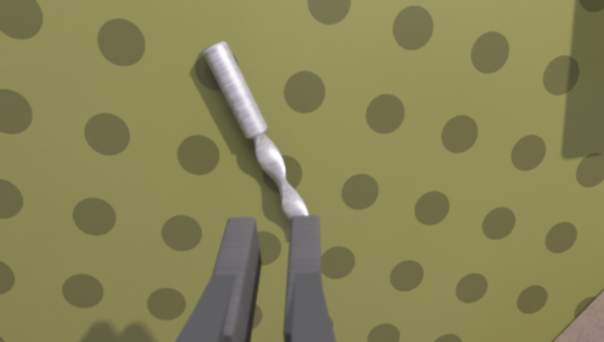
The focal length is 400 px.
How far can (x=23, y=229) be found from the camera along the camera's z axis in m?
0.14

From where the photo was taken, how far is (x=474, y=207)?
160 mm

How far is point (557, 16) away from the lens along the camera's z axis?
14.3 cm

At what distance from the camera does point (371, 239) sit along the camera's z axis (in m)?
0.16

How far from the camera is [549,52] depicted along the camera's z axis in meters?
0.15

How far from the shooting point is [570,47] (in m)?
0.15

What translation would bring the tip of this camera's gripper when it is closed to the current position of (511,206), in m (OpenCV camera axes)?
(0.090, -0.001, 0.073)

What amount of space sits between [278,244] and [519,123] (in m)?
0.10

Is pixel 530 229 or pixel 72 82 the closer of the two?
pixel 72 82

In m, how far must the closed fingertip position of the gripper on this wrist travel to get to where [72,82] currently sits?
0.09

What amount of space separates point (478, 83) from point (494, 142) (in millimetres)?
24

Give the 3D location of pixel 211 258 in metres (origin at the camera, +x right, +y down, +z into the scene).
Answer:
(-0.034, 0.033, 0.152)

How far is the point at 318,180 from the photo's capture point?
0.487ft

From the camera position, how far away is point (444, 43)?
14.0cm

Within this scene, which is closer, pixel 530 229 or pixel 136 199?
pixel 136 199

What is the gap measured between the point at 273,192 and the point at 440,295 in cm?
8.5

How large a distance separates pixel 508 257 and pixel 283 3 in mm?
135

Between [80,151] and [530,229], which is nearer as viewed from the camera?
[80,151]

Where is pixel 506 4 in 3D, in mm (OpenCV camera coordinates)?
(71, -58, 139)

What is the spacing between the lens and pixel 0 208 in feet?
0.45

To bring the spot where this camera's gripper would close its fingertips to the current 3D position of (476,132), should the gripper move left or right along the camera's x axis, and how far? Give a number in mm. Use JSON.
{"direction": "right", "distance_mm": 71}

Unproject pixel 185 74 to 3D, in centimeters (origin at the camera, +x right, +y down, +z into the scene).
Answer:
(-3.8, -3.2, 13.2)

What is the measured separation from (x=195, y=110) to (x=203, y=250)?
0.171 ft

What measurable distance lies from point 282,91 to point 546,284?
14.2 cm
